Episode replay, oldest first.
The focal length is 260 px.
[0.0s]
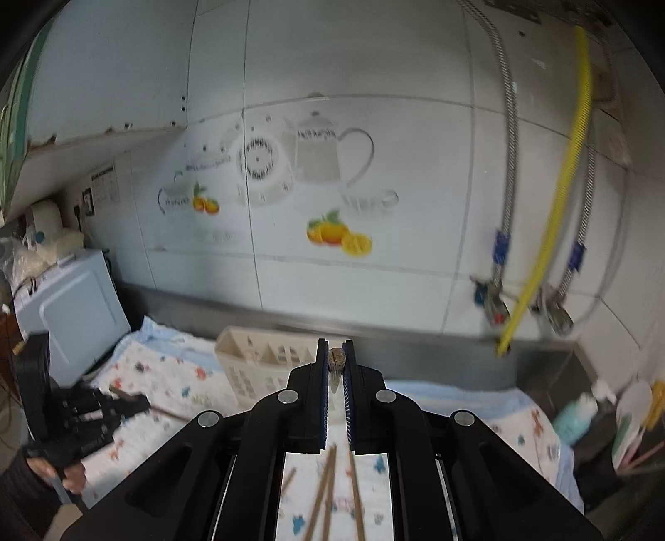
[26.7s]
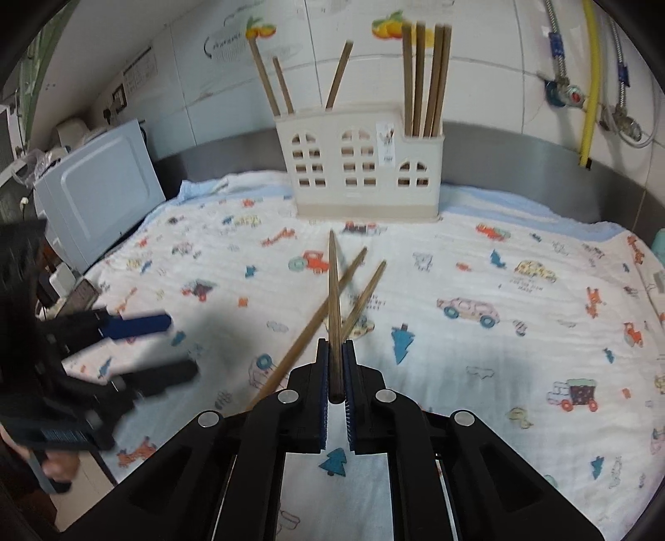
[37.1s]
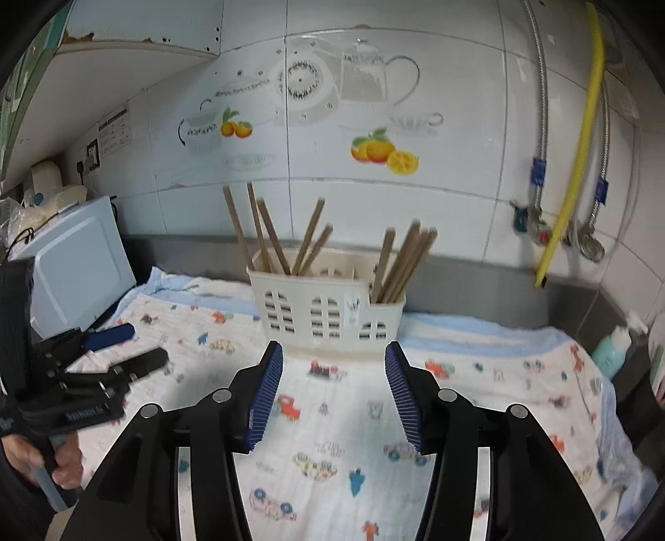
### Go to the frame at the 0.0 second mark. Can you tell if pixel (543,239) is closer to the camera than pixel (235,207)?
Yes

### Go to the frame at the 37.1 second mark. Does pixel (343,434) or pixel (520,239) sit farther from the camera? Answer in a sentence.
That would be pixel (520,239).

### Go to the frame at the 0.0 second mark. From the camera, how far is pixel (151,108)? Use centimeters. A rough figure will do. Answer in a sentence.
Its depth is about 25 cm.

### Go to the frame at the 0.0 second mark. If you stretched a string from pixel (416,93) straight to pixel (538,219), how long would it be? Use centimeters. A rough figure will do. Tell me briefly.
approx 25 cm

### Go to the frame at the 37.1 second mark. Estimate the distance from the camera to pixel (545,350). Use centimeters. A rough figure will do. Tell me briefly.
33 cm from the camera.

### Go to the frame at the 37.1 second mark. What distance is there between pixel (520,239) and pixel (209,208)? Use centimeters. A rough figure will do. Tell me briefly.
~57 cm

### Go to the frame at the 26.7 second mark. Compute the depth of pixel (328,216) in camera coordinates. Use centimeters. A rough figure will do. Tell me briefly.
Roughly 33 cm from the viewpoint.

